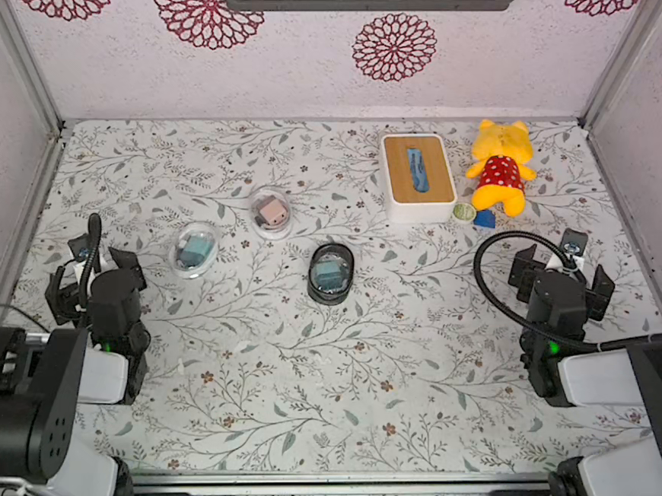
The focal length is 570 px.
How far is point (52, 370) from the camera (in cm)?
48.8
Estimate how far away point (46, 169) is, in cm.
120.9
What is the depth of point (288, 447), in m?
0.82
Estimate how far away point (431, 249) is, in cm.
103.9
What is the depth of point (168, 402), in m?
0.86
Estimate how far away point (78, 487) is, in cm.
57.6
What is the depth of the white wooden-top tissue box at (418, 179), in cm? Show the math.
Physical size: about 13.9 cm
Opposite edges: (381, 179), (454, 179)
Apparent size = 454 - 381 = 73 px
Distance from the camera = focal length * physical size / apparent size = 570 * 13.9 / 73 = 108.5 cm
